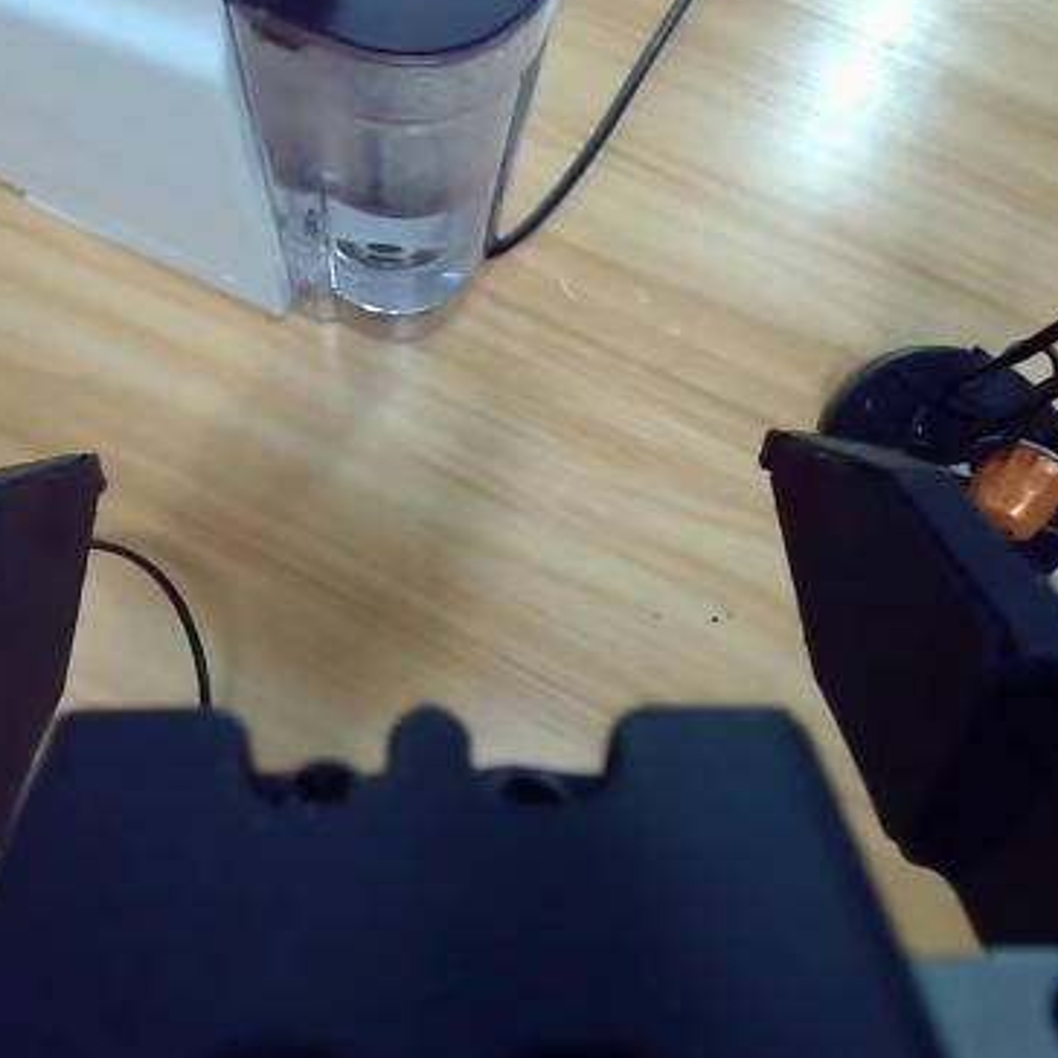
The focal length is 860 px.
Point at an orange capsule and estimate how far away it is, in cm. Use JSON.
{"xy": [1024, 481], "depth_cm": 28.9}
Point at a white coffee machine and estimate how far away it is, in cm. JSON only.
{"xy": [231, 13], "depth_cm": 21.0}
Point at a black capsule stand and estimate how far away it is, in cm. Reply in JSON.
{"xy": [940, 405], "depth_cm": 36.2}
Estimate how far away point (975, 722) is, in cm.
7.9
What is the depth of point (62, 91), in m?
0.275
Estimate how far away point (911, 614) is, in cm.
9.0
